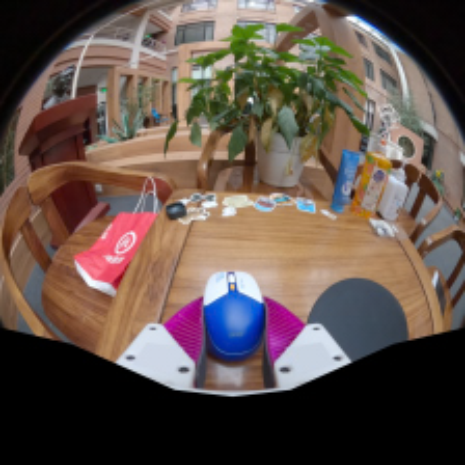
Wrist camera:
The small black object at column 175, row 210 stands 2.0 centimeters high.
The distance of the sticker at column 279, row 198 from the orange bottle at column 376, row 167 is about 27.4 centimeters.
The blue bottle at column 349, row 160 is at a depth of 32.5 centimeters.
